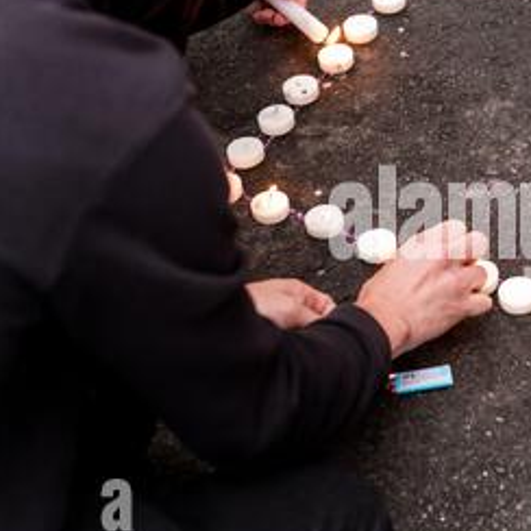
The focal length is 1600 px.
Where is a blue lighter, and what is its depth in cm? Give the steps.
Pixel: (421, 381)
Endpoints: (390, 386), (451, 375)
Size in pixels = sqrt((451 - 390)^2 + (386 - 375)^2) = 62 px
True size ≈ 6.4 cm
Distance from the camera = focal length * true size / size in pixels = 1600 * 6.4 / 62 = 165.2 cm
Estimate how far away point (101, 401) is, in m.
1.402
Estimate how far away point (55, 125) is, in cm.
118.3
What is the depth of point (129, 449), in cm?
145.8
